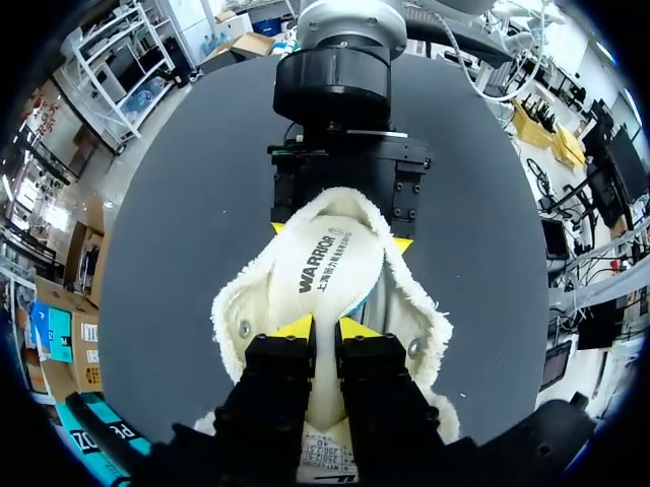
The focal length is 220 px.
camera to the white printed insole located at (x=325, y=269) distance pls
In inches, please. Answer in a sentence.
From the viewpoint of this photo, the white printed insole located at (x=325, y=269) is 4.5 inches away.
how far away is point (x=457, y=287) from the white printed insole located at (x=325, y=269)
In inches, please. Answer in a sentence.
The distance of the white printed insole located at (x=325, y=269) from point (x=457, y=287) is about 5.6 inches.
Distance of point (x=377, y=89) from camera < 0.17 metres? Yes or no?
yes
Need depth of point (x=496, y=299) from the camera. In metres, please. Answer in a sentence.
In camera coordinates, point (x=496, y=299) has a depth of 0.165 metres.
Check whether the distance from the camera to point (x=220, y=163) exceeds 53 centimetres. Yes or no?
no
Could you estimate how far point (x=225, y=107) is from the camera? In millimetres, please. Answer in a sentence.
Looking through the camera, point (x=225, y=107) is about 305 millimetres away.
